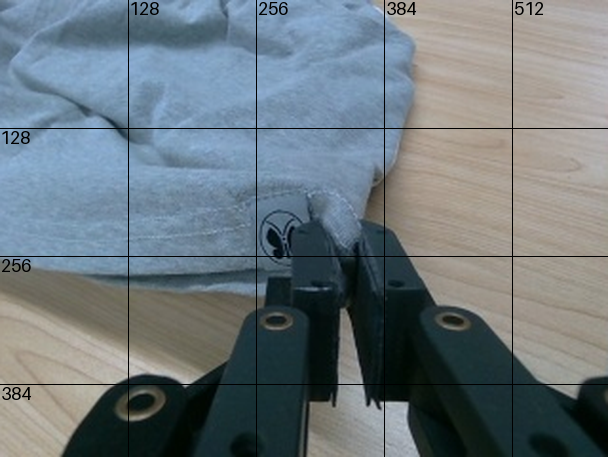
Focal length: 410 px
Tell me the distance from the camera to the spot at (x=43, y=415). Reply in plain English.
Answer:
The camera sees the spot at (x=43, y=415) at a depth of 0.165 m.
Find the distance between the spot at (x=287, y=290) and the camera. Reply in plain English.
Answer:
Measured from the camera, the spot at (x=287, y=290) is 0.089 m away.
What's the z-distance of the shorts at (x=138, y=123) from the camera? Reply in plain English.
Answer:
Along the camera's viewing axis, the shorts at (x=138, y=123) are 0.252 m out.
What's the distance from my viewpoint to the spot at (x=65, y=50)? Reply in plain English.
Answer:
The spot at (x=65, y=50) is at a depth of 0.306 m.
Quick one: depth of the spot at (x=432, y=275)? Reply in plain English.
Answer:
Looking through the camera, the spot at (x=432, y=275) is about 0.198 m away.
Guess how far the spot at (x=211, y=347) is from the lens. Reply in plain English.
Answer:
Relative to the camera, the spot at (x=211, y=347) sits at a depth of 0.179 m.
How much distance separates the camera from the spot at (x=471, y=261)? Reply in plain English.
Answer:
The spot at (x=471, y=261) lies at roughly 0.201 m from the camera.
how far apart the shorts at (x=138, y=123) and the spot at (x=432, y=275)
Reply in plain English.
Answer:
The real-world distance between the shorts at (x=138, y=123) and the spot at (x=432, y=275) is approximately 0.193 m.
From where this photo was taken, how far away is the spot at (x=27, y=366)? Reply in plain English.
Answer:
Measured from the camera, the spot at (x=27, y=366) is 0.178 m away.
